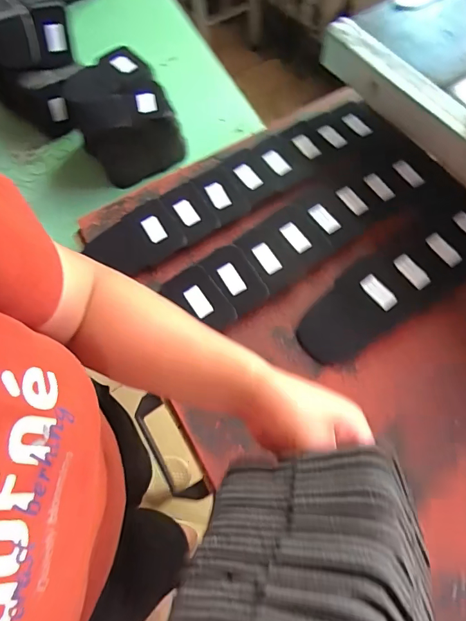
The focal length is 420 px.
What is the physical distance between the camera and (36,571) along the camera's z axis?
0.253m

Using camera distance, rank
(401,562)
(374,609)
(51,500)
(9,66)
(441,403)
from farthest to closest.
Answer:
(9,66), (441,403), (51,500), (401,562), (374,609)

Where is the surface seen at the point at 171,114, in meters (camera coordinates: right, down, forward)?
(-0.096, -0.307, 0.643)

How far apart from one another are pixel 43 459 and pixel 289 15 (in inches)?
85.11

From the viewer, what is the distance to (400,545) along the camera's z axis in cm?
24.6

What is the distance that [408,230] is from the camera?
1.881 feet

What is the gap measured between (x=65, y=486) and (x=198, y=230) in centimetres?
38.6

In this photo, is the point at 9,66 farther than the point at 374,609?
Yes

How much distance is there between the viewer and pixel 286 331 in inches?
21.09

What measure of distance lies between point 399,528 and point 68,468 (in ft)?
0.678

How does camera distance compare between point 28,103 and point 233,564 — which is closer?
point 233,564

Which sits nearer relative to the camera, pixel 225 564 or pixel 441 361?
pixel 225 564

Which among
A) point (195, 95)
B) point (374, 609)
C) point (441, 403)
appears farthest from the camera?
point (195, 95)

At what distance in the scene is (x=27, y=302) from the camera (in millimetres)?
299

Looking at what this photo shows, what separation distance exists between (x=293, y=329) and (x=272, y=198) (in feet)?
0.654

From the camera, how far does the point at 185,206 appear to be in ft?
1.962

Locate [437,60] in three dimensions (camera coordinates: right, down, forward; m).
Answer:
(0.271, -0.332, 0.551)

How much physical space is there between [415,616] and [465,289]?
1.259ft

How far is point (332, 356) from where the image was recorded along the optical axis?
1.702 ft

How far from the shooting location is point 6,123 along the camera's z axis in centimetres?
86.2

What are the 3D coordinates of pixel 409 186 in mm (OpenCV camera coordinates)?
(255, -181, 610)

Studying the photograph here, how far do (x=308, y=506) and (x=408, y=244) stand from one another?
1.328 ft

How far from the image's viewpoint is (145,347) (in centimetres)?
36.9
